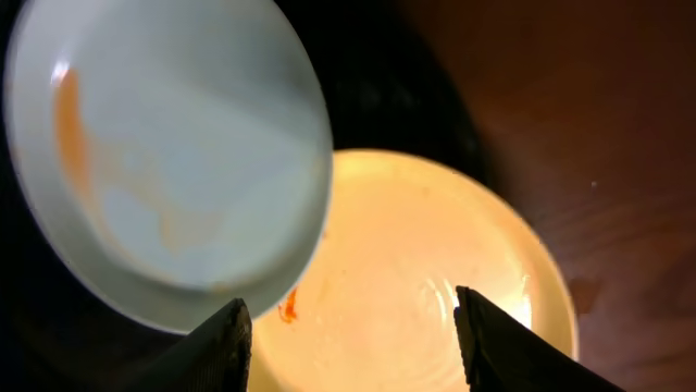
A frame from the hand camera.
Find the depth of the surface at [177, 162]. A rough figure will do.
around 200 millimeters

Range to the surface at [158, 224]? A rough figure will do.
around 212 millimeters

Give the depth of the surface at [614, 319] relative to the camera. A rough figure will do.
around 198 millimeters

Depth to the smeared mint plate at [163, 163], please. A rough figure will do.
around 202 millimeters

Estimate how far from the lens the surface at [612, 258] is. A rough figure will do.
around 189 millimeters

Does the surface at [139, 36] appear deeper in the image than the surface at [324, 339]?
no

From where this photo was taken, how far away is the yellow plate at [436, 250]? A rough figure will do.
around 193 millimeters

